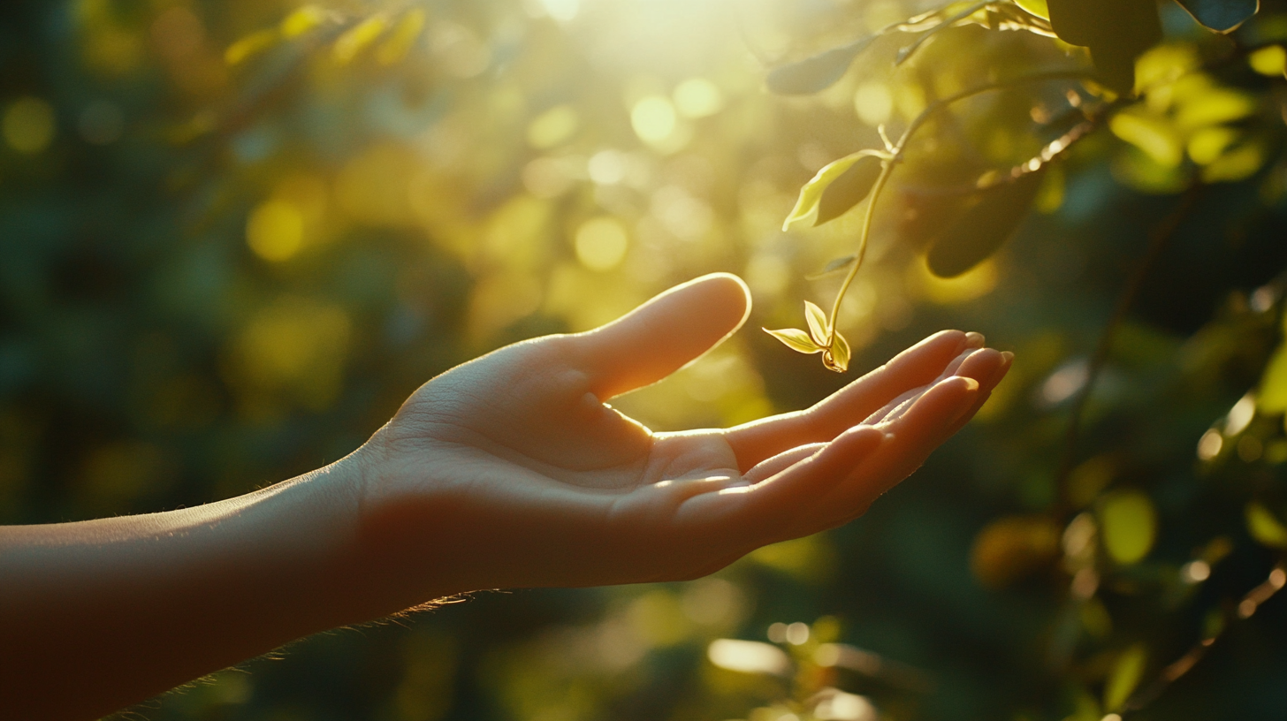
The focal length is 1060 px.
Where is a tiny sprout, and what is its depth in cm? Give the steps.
Position in the image: (816, 338)
Opposite edges: (764, 329), (849, 358)
Size in the image = √((849 - 764)² + (358 - 329)²) = 90 px
True size ≈ 2.3 cm
Distance from the camera = focal length · true size / size in the image = 1060 · 2.3 / 90 = 27.1 cm
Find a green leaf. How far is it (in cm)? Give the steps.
Position in the image: (984, 225)
Opposite edges: (933, 272), (1044, 170)
Size in the image = √((1044 - 933)² + (272 - 170)²) = 151 px
True size ≈ 4.4 cm
Distance from the camera = focal length · true size / size in the image = 1060 · 4.4 / 151 = 30.9 cm
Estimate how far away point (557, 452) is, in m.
0.366
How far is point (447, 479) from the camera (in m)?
0.326
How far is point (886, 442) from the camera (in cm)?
27.7
